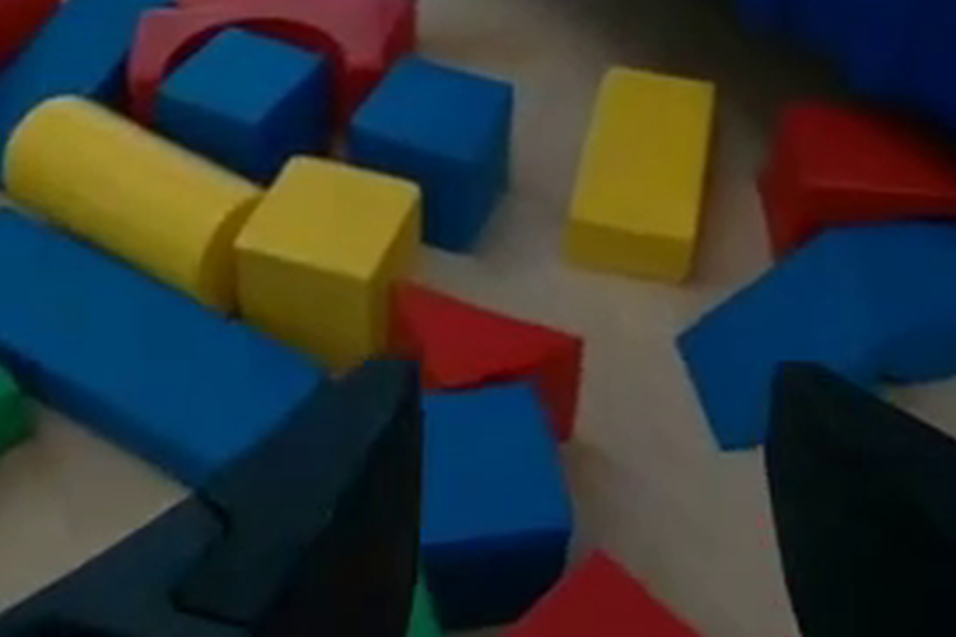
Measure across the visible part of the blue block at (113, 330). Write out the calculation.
True size ≈ 3.1 cm
Opposite edges: (68, 414), (143, 276)
Apparent size = √((143 − 68)² + (414 − 276)²) = 157 px
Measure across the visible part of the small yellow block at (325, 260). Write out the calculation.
True size ≈ 3.1 cm
Opposite edges: (242, 234), (389, 281)
Apparent size = √((389 − 242)² + (281 − 234)²) = 154 px
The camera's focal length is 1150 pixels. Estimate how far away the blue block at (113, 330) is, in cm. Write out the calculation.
Distance = focal length × true size ÷ apparent size = 1150 × 3.1 ÷ 157 = 22.7 cm
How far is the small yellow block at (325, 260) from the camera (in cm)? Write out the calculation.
Distance = focal length × true size ÷ apparent size = 1150 × 3.1 ÷ 154 = 23.1 cm
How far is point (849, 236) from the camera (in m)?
0.243
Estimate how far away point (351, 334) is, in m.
0.232
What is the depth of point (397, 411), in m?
0.092
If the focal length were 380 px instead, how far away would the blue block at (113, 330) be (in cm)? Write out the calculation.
Distance = focal length × true size ÷ apparent size = 380 × 3.1 ÷ 157 = 7.5 cm
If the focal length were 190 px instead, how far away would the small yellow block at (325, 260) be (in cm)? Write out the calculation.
Distance = focal length × true size ÷ apparent size = 190 × 3.1 ÷ 154 = 3.8 cm
